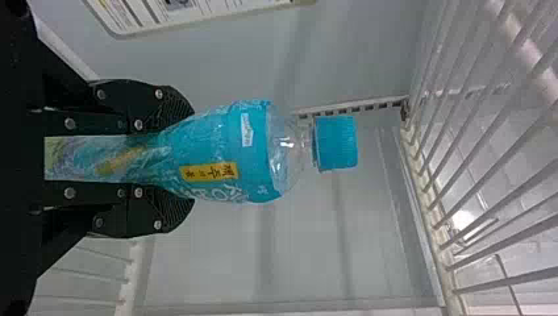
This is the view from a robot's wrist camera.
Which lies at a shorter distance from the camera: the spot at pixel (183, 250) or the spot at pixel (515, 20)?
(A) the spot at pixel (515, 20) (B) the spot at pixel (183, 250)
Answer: (A) the spot at pixel (515, 20)
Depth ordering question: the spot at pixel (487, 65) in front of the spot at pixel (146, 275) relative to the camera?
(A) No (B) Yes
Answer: (B) Yes
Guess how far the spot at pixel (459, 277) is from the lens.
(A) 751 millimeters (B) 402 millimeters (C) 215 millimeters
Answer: (C) 215 millimeters
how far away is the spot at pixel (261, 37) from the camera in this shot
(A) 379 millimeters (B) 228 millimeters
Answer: (B) 228 millimeters
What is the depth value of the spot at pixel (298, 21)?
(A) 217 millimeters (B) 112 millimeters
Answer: (A) 217 millimeters
